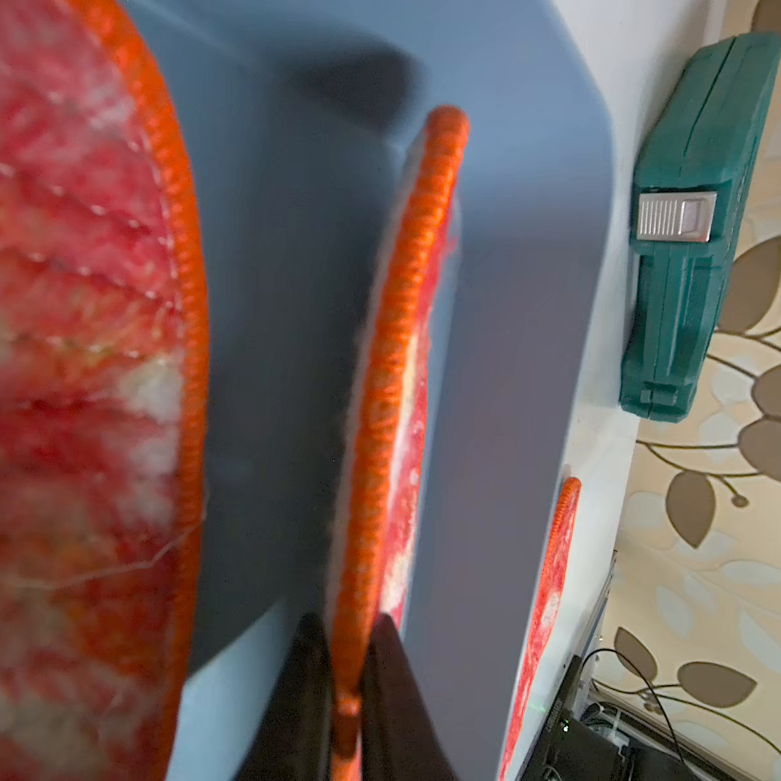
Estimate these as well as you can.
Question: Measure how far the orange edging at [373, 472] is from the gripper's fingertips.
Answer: approx 0.041 m

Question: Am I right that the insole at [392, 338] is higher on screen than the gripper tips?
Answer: Yes.

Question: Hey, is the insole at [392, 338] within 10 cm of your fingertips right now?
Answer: Yes.

